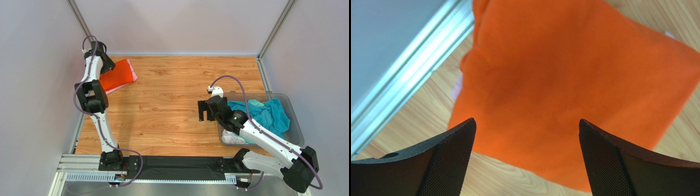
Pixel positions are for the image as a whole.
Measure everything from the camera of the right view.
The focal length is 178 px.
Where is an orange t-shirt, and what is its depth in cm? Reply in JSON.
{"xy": [564, 82], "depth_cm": 21.3}
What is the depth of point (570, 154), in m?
0.24
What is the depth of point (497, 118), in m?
0.22
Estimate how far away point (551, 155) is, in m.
0.24
